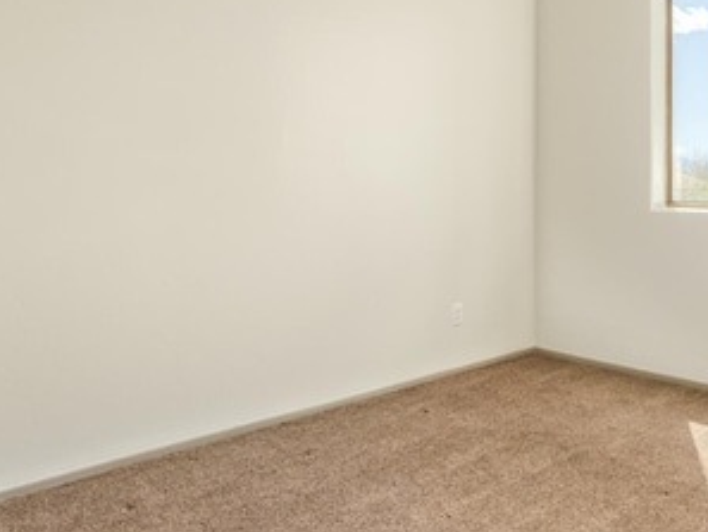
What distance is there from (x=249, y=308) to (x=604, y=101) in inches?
89.2

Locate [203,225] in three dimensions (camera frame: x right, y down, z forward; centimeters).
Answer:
(-60, -18, 311)

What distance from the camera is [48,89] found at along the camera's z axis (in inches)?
106

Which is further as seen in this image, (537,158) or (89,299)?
(537,158)

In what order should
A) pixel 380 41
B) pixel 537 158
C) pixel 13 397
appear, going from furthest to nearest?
pixel 537 158
pixel 380 41
pixel 13 397

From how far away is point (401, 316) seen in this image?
380 cm

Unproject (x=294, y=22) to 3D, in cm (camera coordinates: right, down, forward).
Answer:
(-26, -111, 323)

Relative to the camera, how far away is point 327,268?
3.49m

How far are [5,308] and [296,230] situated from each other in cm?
115

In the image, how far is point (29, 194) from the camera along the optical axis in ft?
8.91

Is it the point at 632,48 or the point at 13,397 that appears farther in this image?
the point at 632,48

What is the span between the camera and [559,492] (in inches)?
101

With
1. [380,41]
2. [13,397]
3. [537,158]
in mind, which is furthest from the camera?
[537,158]

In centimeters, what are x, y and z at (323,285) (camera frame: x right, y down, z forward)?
(-12, 8, 349)

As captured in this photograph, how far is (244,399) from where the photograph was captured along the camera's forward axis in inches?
131

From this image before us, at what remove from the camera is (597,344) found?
4.10 meters

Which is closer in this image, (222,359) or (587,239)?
(222,359)

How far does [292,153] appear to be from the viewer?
10.9 feet

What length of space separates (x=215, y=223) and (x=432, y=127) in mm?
1311

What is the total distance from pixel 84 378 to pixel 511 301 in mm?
2381

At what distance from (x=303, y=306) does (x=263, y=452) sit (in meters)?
0.66

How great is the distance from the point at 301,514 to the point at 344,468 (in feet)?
1.21

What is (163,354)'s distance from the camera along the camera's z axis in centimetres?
308
